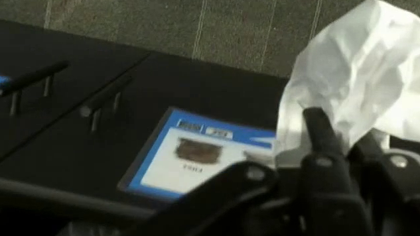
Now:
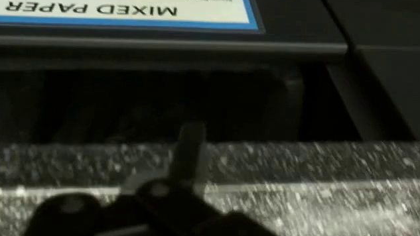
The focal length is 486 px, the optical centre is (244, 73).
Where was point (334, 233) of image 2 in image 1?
out of view
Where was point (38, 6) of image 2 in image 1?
hidden
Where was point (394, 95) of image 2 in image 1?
out of view
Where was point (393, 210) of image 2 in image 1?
out of view
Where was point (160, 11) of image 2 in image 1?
hidden
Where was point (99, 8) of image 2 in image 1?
hidden
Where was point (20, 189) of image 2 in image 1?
out of view
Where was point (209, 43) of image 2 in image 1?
out of view
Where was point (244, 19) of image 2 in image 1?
out of view
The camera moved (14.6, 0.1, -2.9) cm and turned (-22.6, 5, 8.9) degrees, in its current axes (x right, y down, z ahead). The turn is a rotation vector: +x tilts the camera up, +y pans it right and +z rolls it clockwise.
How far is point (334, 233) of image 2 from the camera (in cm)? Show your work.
Match in image 1: out of view, so can't triangulate
Estimated depth ≈ 28.3 cm
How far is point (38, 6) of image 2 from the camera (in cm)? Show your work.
Match in image 1: hidden, so can't triangulate
Estimated depth ≈ 42.7 cm
